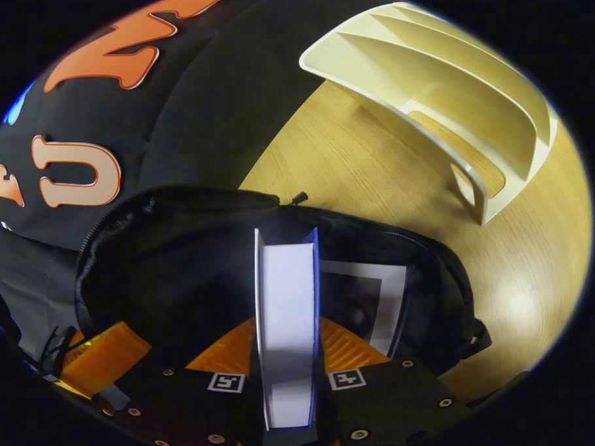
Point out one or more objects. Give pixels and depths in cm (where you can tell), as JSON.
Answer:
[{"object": "white-bordered dark cover", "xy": [374, 298], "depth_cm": 20.5}, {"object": "zip", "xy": [300, 199]}]

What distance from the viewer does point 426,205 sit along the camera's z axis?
0.222 meters

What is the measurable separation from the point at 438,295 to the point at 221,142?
0.551 m

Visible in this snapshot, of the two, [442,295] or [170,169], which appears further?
[170,169]

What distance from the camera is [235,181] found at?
2.074 ft

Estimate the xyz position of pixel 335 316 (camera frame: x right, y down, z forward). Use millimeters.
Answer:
(50, 129, 233)

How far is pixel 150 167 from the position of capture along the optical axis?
0.429 meters

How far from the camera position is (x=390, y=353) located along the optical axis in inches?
6.78

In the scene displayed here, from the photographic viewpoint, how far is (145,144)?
362 millimetres

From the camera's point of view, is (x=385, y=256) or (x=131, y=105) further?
(x=131, y=105)

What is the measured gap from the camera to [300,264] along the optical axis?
11.6cm

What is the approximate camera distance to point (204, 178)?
21.87 inches

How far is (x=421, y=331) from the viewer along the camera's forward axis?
0.526 ft

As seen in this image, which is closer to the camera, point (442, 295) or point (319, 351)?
point (319, 351)

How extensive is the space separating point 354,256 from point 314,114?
379 mm

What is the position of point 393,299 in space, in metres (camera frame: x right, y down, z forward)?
(0.103, 0.088, 0.191)

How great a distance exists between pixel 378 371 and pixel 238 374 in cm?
5.8

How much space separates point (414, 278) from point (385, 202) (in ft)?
0.415
